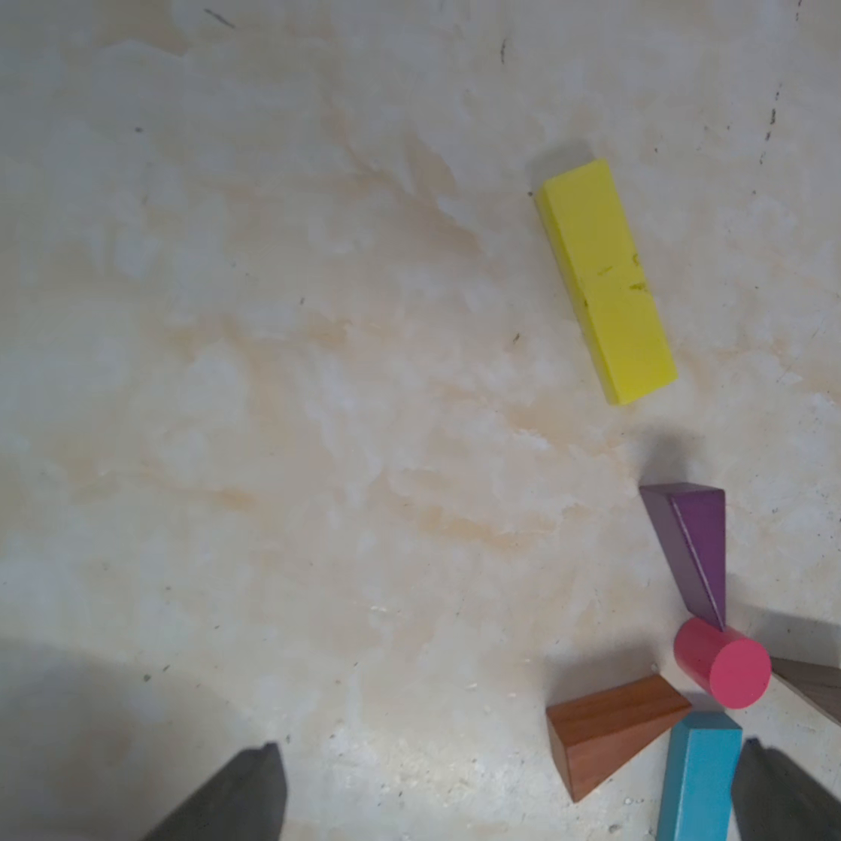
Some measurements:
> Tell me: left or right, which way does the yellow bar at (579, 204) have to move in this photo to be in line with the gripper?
left
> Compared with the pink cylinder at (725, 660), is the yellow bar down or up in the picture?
up
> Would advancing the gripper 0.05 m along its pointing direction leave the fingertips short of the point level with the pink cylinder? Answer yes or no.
Yes.
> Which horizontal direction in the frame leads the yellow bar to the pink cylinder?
right
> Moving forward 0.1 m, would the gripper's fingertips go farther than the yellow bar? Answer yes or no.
No.
